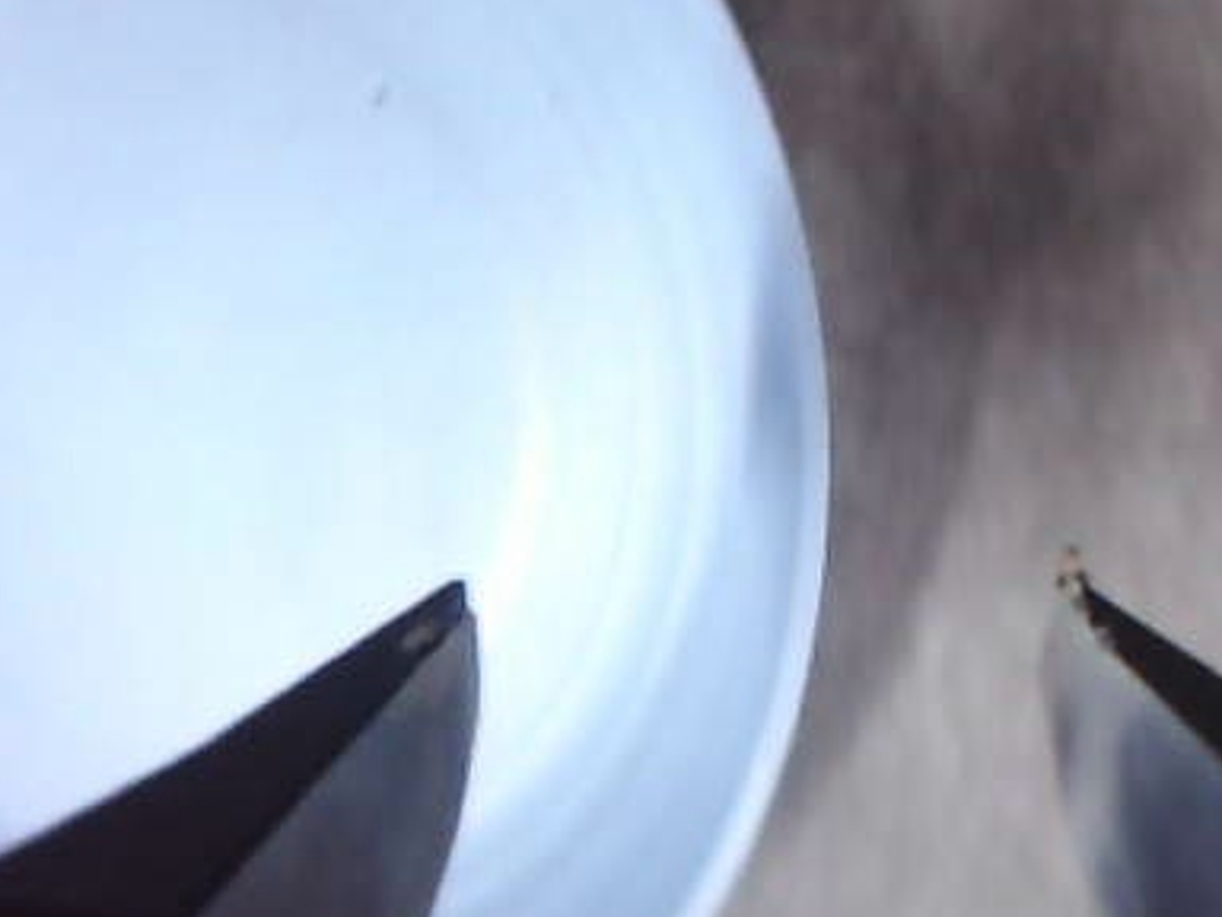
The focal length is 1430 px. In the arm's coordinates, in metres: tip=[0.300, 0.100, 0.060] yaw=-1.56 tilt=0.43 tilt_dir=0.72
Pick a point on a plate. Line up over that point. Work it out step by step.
Plate: at (268, 234)
Where the gripper would land: (892, 571)
Gap right in the picture ≈ -0.085 m
Gap up in the picture ≈ 0.040 m
Picture right, in the arm's axes = (cos(yaw), sin(yaw)) = (cos(-1.56), sin(-1.56)) = (0.011, -1.000)
Picture up, in the arm's axes = (-sin(yaw), cos(yaw)) = (1.000, 0.011)
Move = gap right × picture right + gap up × picture up = -0.085 × (0.011, -1.000) + 0.040 × (1.000, 0.011) = (0.039, 0.085) m
Goal = tip + move = (0.300, 0.100) + (0.039, 0.085) = (0.339, 0.185) m
Length of the move = √(0.039² + 0.085²) = 0.094 m
Lined up before the move (within 0.02 m)? 0.094 ≥ 0.02, so no
